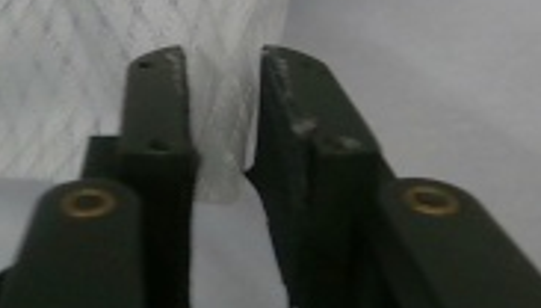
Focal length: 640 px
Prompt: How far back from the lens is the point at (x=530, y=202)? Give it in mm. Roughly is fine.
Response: 132

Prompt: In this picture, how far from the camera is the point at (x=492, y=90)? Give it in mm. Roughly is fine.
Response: 139

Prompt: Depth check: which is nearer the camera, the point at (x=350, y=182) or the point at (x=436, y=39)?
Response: point at (x=350, y=182)

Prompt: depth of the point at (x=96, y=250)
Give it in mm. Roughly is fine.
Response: 64

